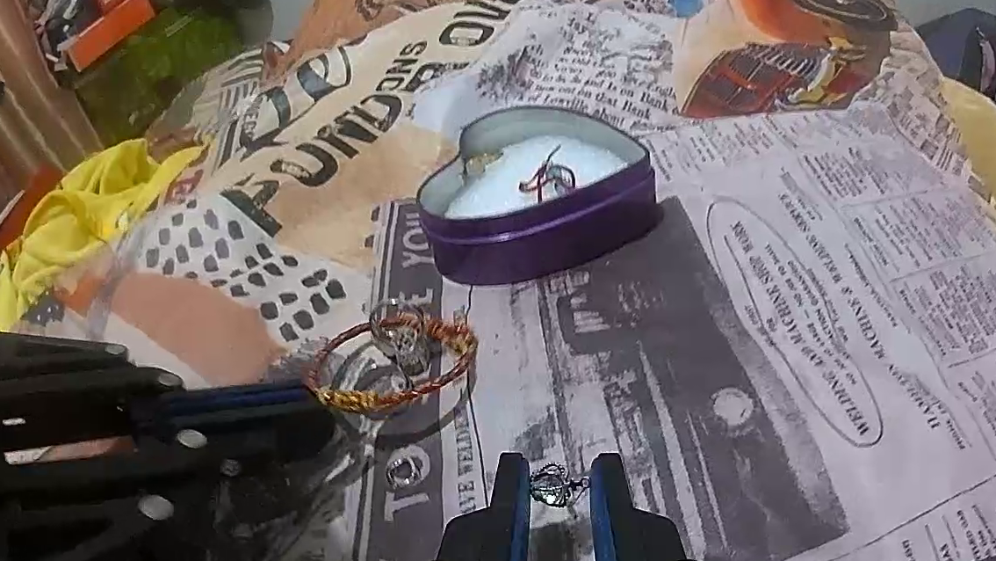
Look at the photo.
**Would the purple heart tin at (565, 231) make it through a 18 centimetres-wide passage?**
Yes.

